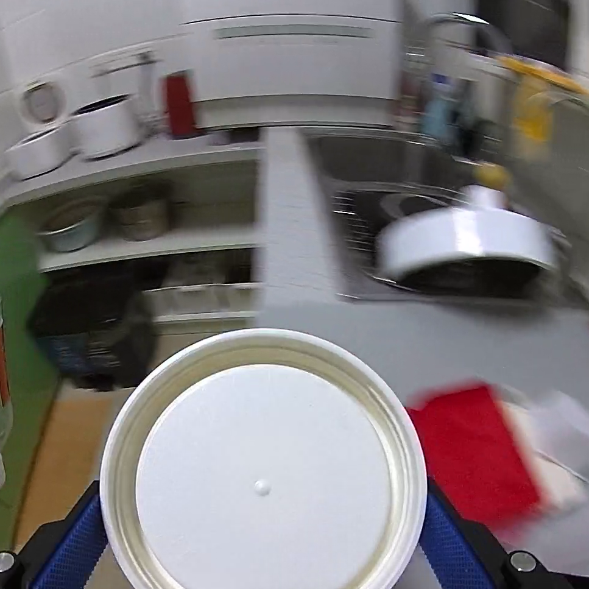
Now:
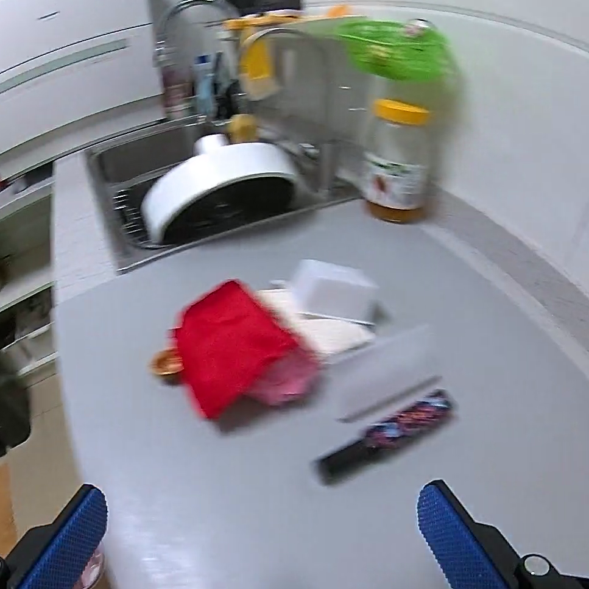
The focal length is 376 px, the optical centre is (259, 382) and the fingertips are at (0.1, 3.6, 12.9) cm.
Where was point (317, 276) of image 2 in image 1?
[568, 420]
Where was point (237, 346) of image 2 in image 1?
[487, 477]
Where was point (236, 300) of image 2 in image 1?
[486, 413]
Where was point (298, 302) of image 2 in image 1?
[538, 435]
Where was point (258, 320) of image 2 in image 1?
[507, 453]
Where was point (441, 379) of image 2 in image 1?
out of view
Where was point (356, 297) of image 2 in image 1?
out of view
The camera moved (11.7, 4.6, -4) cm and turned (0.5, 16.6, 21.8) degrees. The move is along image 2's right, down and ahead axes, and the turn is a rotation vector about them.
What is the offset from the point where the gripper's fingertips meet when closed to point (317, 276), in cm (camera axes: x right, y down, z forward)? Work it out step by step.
Same point in image 1: (568, 420)
Lens distortion: too large to triangulate
Depth by eye ≈ 31.6 cm
Right of the camera ≈ 5.1 cm
Down from the camera ≈ -9.2 cm
Offset = (right, down, depth) - fingertips = (5.1, -9.2, 31.6) - (0.1, 3.6, 12.9) = (5.0, -12.8, 18.7) cm
Would closing now pinch that exact spot? no
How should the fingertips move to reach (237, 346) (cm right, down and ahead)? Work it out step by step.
Same point in image 1: (487, 477)
Lens distortion: too large to triangulate
Depth by eye ≈ 29.3 cm
Right of the camera = (x - centre x) × depth / focal length = (237 - 259) × 29.3 / 376 = -1.7 cm
Down from the camera = (y - centre y) × depth / focal length = (346 - 382) × 29.3 / 376 = -2.8 cm
Offset = (right, down, depth) - fingertips = (-1.7, -2.8, 29.3) - (0.1, 3.6, 12.9) = (-1.8, -6.4, 16.4) cm
Would closing now pinch that exact spot? no
